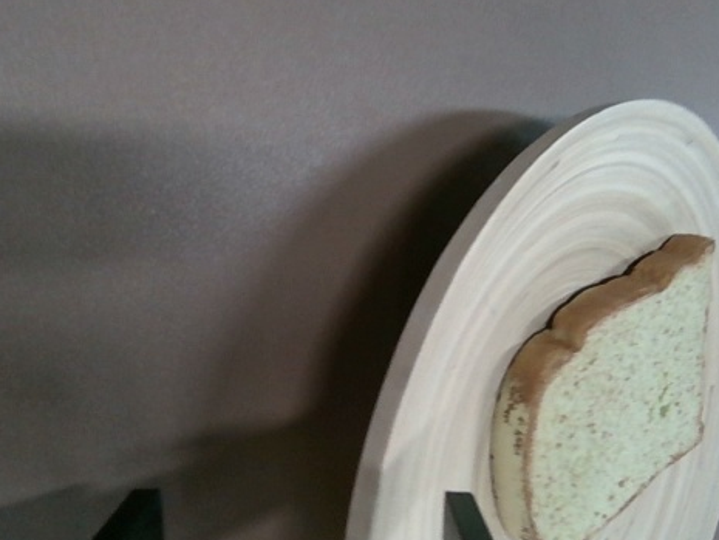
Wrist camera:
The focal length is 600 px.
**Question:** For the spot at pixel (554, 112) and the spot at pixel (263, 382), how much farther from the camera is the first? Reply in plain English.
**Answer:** Roughly 9.2 cm.

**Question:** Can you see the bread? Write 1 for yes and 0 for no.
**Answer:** 1

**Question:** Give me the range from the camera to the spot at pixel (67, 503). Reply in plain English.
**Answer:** 14.7 cm from the camera.

